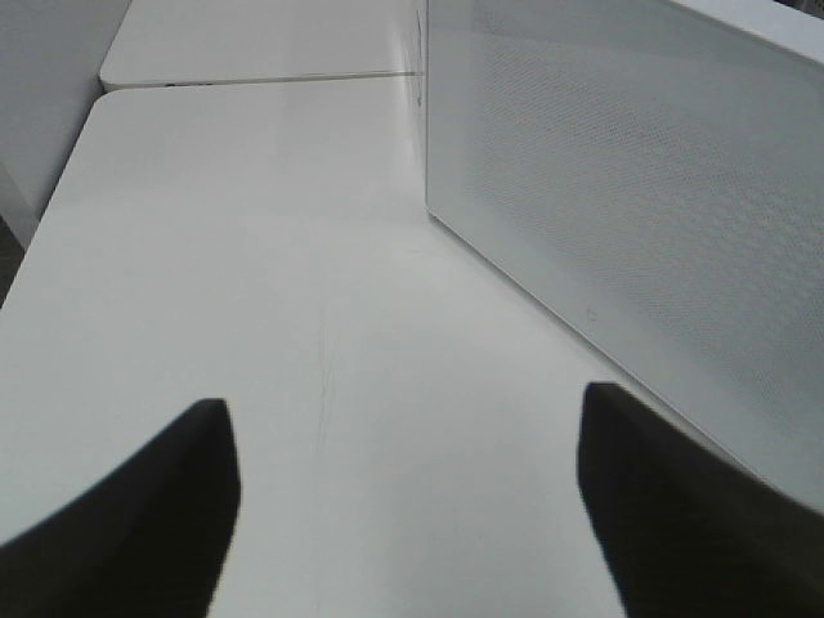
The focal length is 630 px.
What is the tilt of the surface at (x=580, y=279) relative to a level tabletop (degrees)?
89 degrees

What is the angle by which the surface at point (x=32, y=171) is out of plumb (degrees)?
1 degree

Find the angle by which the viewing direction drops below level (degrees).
52 degrees

